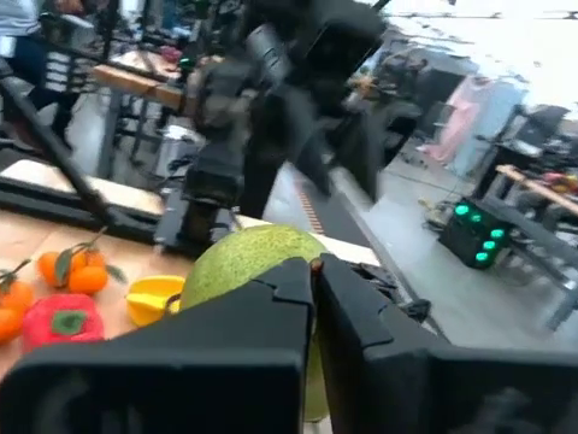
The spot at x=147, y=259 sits 57.0 cm from the camera.
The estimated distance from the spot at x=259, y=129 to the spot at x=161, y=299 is 25.2 cm.
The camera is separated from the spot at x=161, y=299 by 43.3 cm.
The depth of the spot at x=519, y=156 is 355.7 cm.
